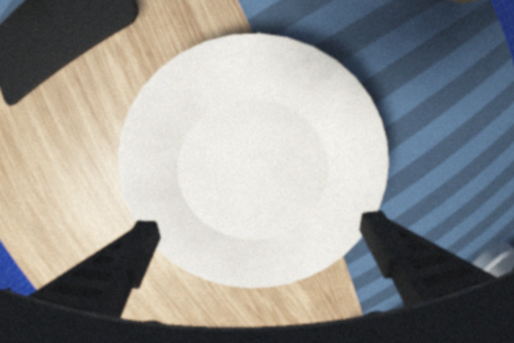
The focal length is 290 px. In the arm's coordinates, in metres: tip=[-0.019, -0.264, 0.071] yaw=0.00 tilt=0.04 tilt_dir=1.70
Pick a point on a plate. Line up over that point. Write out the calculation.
Plate: pixel (253, 160)
Spot straight below the gripper: (257, 143)
Error right in the image ≈ -0.003 m
Error up in the image ≈ -0.012 m
Image right, in the arm's axes = (cos(yaw), sin(yaw)) = (cos(0.00), sin(0.00)) = (1.000, 0.000)
Image up, in the arm's axes = (-sin(yaw), cos(yaw)) = (0.000, 1.000)
Move = error right × image right + error up × image up = -0.003 × (1.000, 0.000) + (-0.012) × (0.000, 1.000) = (-0.003, -0.012) m
Target = tip + move = (-0.019, -0.264) + (-0.003, -0.012) = (-0.022, -0.276) m
Distance to move = √((-0.003)² + (-0.012)²) = 0.012 m
Lined up to begin with (within 0.02 m)? 0.012 < 0.02, so yes
